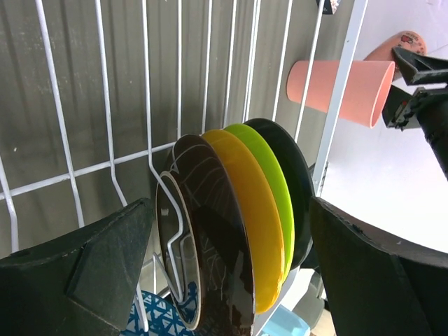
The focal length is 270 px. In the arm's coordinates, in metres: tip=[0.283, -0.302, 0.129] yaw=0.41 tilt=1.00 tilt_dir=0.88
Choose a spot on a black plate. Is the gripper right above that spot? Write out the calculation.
Black plate: at (282, 143)
Spot straight below the gripper: (225, 202)
Gap right in the picture ≈ 0.094 m
Gap up in the picture ≈ 0.000 m
Picture right, in the arm's axes = (cos(yaw), sin(yaw)) = (cos(0.41), sin(0.41)) = (0.917, 0.399)
Picture up, in the arm's axes = (-sin(yaw), cos(yaw)) = (-0.399, 0.917)
Move = gap right × picture right + gap up × picture up = 0.094 × (0.917, 0.399) + 0.000 × (-0.399, 0.917) = (0.086, 0.038) m
Target = tip + move = (0.283, -0.302) + (0.086, 0.038) = (0.369, -0.264) m
Distance to move = √(0.086² + 0.038²) = 0.094 m
Lined up (within 0.02 m)? 0.094 ≥ 0.02, so no
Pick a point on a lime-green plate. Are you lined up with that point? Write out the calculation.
Lime-green plate: at (254, 141)
Spot straight below the gripper: (225, 202)
Gap right in the picture ≈ 0.064 m
Gap up in the picture ≈ 0.009 m
Picture right, in the arm's axes = (cos(yaw), sin(yaw)) = (cos(0.41), sin(0.41)) = (0.917, 0.399)
Picture up, in the arm's axes = (-sin(yaw), cos(yaw)) = (-0.399, 0.917)
Move = gap right × picture right + gap up × picture up = 0.064 × (0.917, 0.399) + 0.009 × (-0.399, 0.917) = (0.055, 0.034) m
Target = tip + move = (0.283, -0.302) + (0.055, 0.034) = (0.338, -0.268) m
Distance to move = √(0.055² + 0.034²) = 0.065 m
Lined up (within 0.02 m)? 0.065 ≥ 0.02, so no
